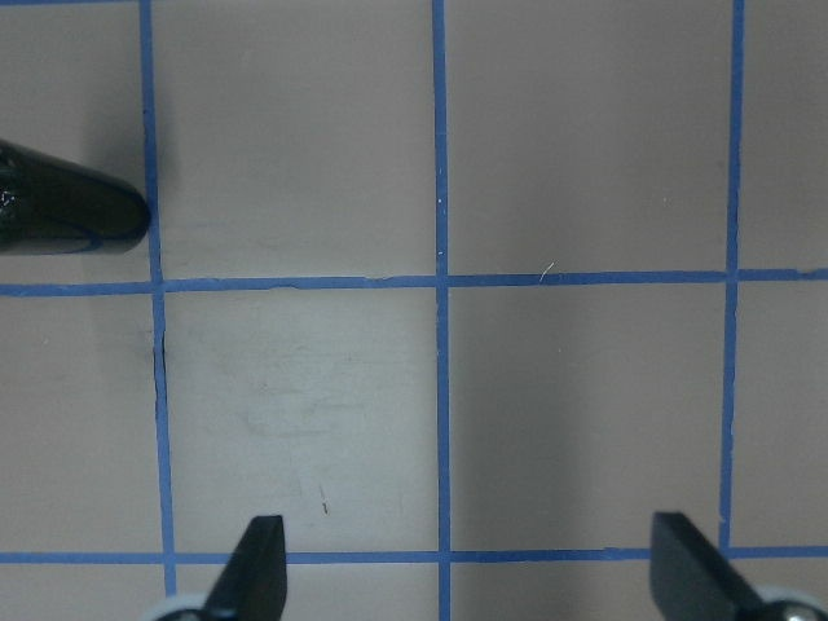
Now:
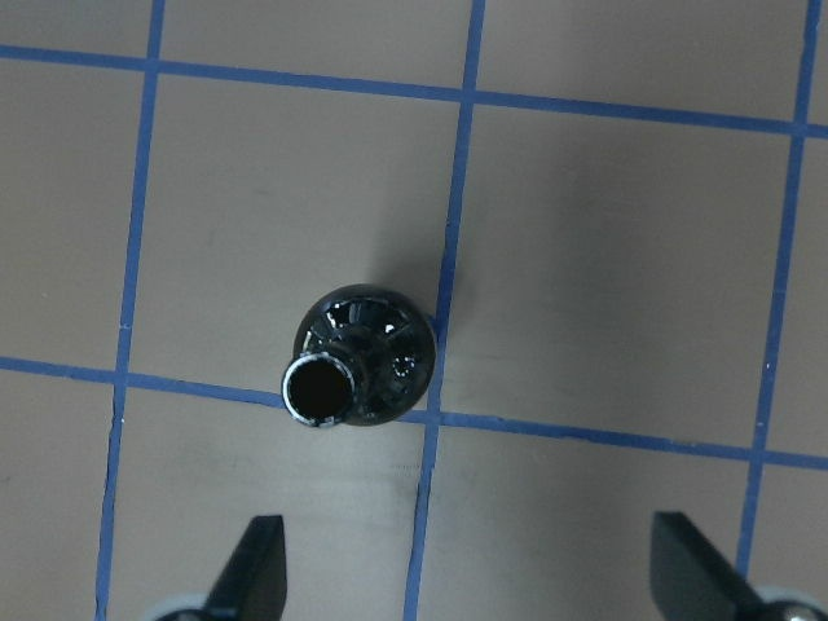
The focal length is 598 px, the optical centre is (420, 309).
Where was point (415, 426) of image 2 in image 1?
[143, 296]
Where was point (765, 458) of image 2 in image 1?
[449, 283]
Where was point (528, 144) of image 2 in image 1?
[203, 30]
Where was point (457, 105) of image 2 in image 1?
[136, 4]
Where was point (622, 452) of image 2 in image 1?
[326, 294]
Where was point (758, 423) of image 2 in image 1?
[439, 252]
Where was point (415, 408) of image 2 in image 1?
[140, 278]
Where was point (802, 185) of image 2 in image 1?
[446, 36]
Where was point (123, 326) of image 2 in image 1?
out of view
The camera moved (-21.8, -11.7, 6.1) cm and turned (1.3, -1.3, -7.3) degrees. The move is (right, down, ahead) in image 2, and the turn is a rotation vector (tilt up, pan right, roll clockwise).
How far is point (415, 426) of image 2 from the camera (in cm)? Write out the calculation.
In image 1: (143, 296)
Lens distortion: small
Without the rotation = (143, 296) rotated by (-1.3, 1.3, 7.3) degrees = (162, 276)
Shift in x = 162 - 415 = -253 px
Pixels from centre = 162 - 420 = -258 px
Depth = (focal length · move right - pixels from centre · move ahead) / shift = (598 · (-21.8) - (-258) · 6.1) / (-253) = (-13036.4 - (-1573.8)) / (-253) = -11462.6 / (-253) = 45.3 cm
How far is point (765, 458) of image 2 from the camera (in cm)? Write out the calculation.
In image 1: (449, 283)
Lens distortion: small
Without the rotation = (449, 283) rotated by (-1.3, 1.3, 7.3) degrees = (465, 301)
Shift in x = 465 - 765 = -300 px
Pixels from centre = 465 - 420 = 45 px
Depth = (focal length · move right - pixels from centre · move ahead) / shift = (598 · (-21.8) - 45 · 6.1) / (-300) = (-13036.4 - 274.5) / (-300) = -13310.9 / (-300) = 44.4 cm
